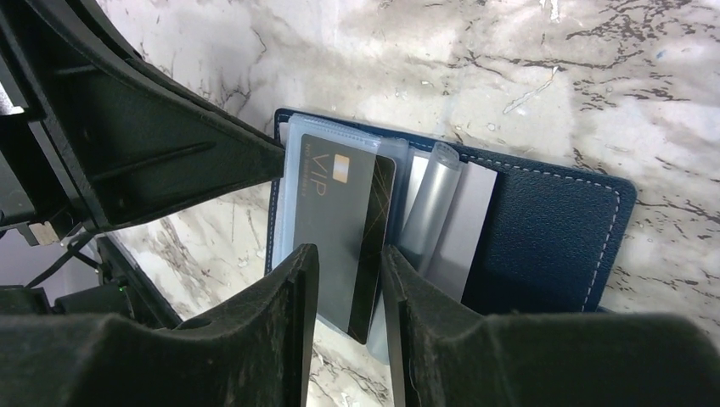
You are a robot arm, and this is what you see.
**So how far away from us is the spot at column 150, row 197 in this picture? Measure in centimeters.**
about 16.1 cm

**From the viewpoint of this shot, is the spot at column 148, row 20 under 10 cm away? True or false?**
false

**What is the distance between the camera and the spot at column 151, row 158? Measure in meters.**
about 0.153 m

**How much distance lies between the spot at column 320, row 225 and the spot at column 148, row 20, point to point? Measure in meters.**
about 0.227 m

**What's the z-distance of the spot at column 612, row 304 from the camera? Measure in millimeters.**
about 112 mm

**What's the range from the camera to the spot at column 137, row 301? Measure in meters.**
about 0.369 m

